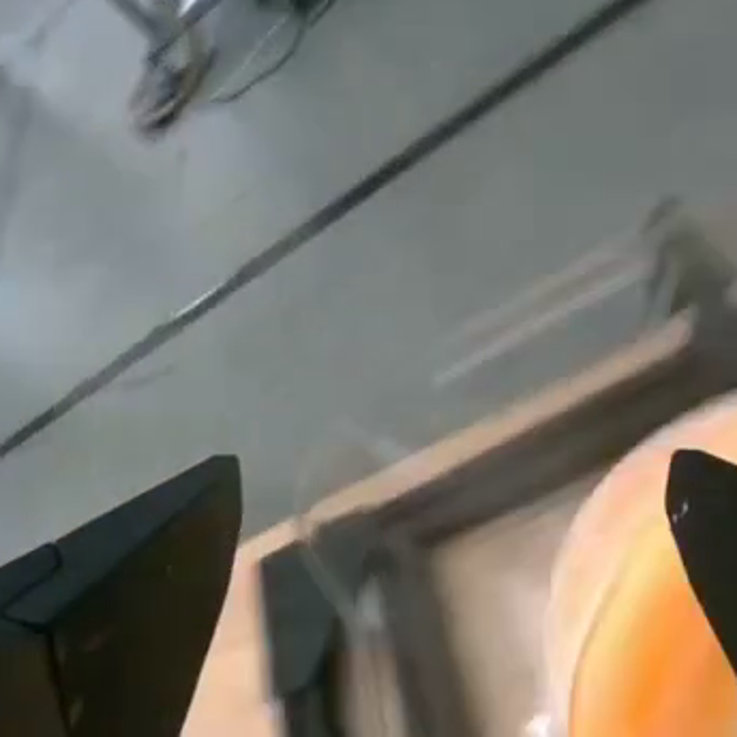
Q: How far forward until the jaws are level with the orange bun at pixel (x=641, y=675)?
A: 1.7 inches.
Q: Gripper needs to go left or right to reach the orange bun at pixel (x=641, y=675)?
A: Right, as far as I can tell.
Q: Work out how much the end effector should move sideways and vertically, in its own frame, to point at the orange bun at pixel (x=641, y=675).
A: Shift 2.1 inches to the right and 3.3 inches down.
